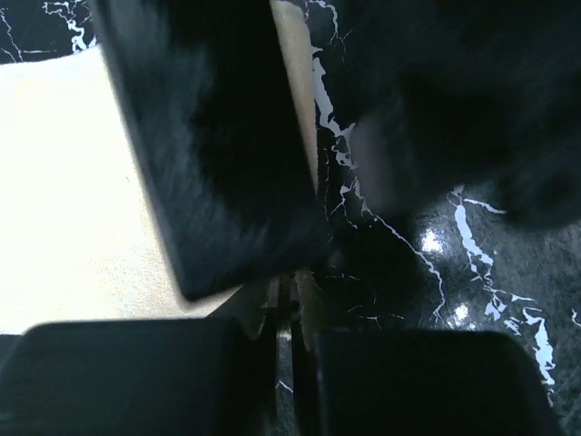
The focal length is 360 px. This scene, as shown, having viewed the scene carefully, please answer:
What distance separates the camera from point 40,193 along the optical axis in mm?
169

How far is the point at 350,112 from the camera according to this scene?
0.481 ft

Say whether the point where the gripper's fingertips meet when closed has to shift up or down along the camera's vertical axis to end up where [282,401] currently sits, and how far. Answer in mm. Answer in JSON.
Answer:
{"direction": "down", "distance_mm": 62}

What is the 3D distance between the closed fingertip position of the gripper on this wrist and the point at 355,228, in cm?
3.3

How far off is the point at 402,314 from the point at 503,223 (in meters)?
0.053

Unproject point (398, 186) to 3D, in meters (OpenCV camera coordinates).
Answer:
(0.043, -0.014, 0.144)

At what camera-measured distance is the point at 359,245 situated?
14.9cm

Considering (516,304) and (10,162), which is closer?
(516,304)

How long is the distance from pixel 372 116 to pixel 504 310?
0.092 metres

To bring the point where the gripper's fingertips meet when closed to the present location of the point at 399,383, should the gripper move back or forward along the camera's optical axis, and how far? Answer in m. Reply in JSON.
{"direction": "back", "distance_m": 0.108}

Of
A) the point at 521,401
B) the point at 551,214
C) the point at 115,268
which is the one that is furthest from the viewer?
the point at 115,268

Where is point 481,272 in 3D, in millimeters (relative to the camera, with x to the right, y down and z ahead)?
(74, 20, 138)

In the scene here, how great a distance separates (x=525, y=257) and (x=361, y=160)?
0.073m

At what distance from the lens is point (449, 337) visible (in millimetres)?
33

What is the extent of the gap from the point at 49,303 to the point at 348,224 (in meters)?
0.146

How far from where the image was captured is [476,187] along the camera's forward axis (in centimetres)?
13.7

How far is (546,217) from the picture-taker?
5.16 inches

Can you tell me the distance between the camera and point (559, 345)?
3.3 cm

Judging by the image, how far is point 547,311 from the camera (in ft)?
0.436

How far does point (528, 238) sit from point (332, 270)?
0.251 ft

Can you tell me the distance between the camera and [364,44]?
14.3cm

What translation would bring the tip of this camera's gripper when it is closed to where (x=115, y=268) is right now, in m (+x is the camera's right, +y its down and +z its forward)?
(-0.077, 0.002, 0.008)

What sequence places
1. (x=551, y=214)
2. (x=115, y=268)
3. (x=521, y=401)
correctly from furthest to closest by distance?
(x=115, y=268), (x=551, y=214), (x=521, y=401)

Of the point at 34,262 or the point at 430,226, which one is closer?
the point at 430,226

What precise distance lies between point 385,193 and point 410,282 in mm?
38

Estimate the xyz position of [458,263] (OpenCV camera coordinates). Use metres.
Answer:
(0.066, 0.017, 0.140)
